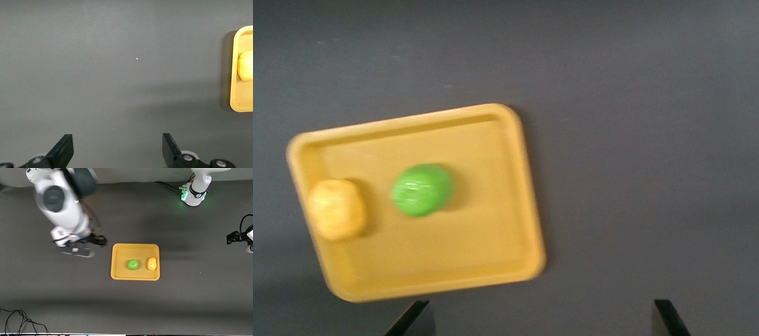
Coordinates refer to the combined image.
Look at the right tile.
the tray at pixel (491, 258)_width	33.1 cm
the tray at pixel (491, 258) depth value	56.8 cm
